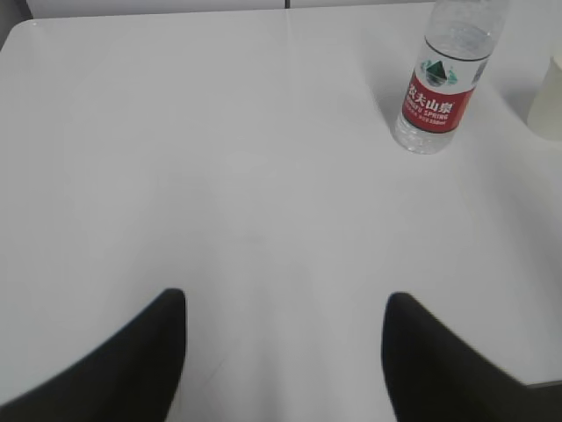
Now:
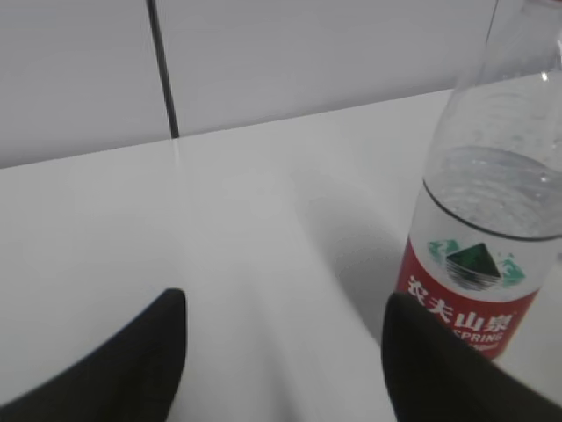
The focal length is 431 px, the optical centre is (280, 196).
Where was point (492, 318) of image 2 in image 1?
[442, 104]
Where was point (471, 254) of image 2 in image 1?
[436, 67]
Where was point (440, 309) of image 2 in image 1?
[420, 99]
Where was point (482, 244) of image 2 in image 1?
[440, 61]
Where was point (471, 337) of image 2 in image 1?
[432, 115]
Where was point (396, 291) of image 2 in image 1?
[404, 100]
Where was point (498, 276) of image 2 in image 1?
[445, 79]
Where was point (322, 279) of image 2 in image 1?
[368, 99]
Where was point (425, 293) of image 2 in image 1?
[415, 91]
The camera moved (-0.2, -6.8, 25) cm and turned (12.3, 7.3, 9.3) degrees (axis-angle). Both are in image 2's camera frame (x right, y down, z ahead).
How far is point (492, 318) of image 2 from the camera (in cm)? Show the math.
In image 1: (442, 104)
Lens distortion: small
With the camera's turn undone = (442, 104) rotated by (-12.3, -7.3, -9.3) degrees = (370, 180)
Shift in y = 180 - 318 = -138 px
Pixels from centre = 180 - 196 = -16 px
Depth = (focal length × move down - pixels from centre × move ahead) / shift = (431 × (-6.8) - (-16) × 25) / (-138) = (-2930.8 - (-400)) / (-138) = -2530.8 / (-138) = 18.3 cm
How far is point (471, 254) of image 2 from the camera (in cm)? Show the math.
In image 1: (436, 67)
Lens distortion: small
With the camera's turn undone = (436, 67) rotated by (-12.3, -7.3, -9.3) degrees = (357, 148)
Shift in x = 357 - 471 = -114 px
Pixels from centre = 357 - 280 = 77 px
Depth = (focal length × move right - pixels from centre × move ahead) / shift = (431 × (-0.2) - 77 × 25) / (-114) = (-86.2 - 1925) / (-114) = -2011.2 / (-114) = 17.6 cm
